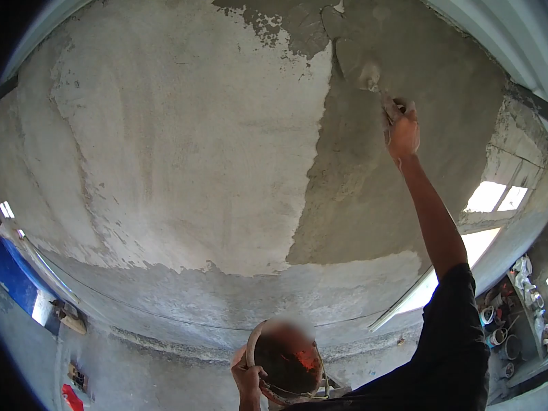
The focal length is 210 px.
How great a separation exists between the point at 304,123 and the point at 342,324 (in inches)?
65.77

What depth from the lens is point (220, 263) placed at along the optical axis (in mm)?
888

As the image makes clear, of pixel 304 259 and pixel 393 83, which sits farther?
pixel 304 259

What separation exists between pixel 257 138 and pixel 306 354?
697mm

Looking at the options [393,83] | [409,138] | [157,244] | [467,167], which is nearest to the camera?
[409,138]

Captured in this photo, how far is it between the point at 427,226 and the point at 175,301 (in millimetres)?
1407

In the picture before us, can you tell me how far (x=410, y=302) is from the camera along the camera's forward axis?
4.049ft

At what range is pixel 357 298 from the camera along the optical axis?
3.969ft

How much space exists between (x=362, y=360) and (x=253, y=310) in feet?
6.262

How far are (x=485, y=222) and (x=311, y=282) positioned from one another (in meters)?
1.178

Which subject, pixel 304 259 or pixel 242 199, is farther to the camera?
pixel 304 259

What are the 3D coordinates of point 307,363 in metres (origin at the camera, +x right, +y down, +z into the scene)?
(0.097, 0.534, 0.558)

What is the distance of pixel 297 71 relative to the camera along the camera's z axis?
40.9 centimetres

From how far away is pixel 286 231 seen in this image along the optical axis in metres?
0.765

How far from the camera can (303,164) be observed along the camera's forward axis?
0.590m

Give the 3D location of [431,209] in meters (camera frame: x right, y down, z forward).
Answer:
(0.281, 0.007, 0.304)

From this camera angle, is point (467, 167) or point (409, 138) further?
point (467, 167)

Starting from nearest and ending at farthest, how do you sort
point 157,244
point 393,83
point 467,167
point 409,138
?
point 409,138
point 393,83
point 467,167
point 157,244

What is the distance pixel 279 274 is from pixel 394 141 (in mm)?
791

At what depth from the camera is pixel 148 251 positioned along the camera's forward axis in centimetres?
83.7

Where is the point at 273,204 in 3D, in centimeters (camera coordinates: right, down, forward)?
(-0.2, -0.3, 68.1)

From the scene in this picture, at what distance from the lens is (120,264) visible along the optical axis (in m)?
0.931

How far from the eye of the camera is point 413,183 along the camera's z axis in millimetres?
326
